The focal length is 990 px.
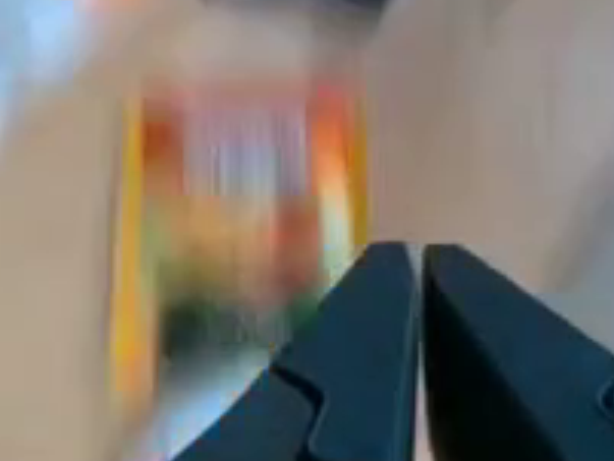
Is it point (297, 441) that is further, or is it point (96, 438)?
point (96, 438)

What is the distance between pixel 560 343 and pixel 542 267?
0.603 feet

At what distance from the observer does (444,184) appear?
0.264 m

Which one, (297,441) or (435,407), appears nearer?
(297,441)

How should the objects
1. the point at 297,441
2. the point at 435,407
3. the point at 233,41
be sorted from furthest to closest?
the point at 233,41 > the point at 435,407 > the point at 297,441

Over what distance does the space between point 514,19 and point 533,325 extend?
21.0 cm

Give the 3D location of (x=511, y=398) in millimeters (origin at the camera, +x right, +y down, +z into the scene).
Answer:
(15, 12, 73)

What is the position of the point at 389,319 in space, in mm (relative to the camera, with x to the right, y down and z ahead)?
(7, 7, 84)

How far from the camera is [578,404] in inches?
2.73

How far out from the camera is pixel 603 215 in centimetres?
26.3

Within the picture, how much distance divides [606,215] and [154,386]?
0.126m

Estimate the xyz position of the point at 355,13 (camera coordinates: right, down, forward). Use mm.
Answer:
(14, -62, 276)

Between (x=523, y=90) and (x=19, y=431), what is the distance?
0.519 ft

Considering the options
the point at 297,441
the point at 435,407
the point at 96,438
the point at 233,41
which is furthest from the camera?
the point at 233,41

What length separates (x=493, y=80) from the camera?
27.3cm

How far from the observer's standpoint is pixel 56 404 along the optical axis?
0.244 meters

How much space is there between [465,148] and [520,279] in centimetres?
3.8

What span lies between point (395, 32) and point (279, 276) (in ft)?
0.257

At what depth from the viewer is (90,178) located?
0.259 metres

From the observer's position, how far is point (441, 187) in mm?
264

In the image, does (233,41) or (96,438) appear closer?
(96,438)

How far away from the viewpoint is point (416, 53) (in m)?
0.273

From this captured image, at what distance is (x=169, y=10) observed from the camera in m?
0.273
